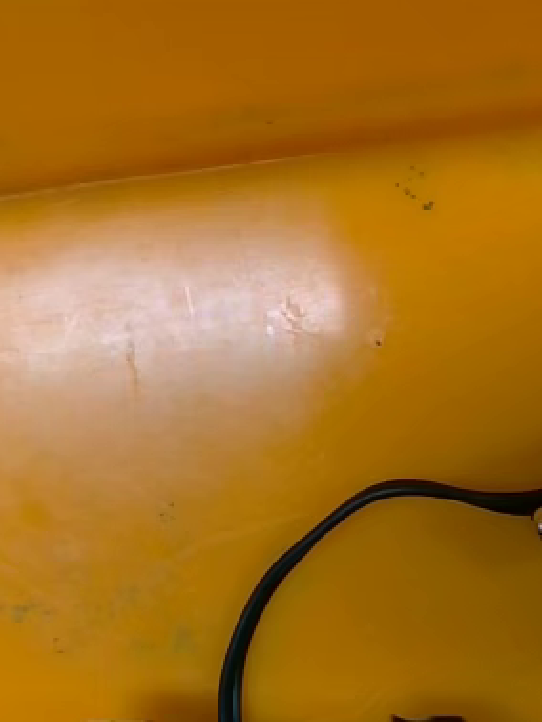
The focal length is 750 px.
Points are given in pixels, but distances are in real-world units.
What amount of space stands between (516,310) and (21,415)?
2.90 inches

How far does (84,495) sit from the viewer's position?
0.366ft

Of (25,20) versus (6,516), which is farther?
(6,516)

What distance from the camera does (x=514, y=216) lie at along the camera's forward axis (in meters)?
0.104

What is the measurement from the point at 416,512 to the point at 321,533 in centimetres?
1.4

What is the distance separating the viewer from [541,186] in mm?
104

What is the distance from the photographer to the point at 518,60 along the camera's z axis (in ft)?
0.281

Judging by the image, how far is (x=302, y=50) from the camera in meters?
0.081

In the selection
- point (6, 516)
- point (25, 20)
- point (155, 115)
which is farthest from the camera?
point (6, 516)

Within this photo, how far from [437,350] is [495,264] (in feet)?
0.047

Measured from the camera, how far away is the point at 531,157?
0.341 feet

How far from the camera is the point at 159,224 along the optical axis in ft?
0.365

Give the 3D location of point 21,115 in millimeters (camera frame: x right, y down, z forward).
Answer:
(-30, -29, 91)

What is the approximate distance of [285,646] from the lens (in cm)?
10.6

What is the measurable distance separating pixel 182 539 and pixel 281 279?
4.0 cm

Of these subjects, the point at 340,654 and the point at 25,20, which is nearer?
the point at 25,20

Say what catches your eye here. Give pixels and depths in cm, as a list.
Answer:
- black lead [289,558]: 10.6 cm

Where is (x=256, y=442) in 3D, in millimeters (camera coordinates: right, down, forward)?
(-2, 12, 108)
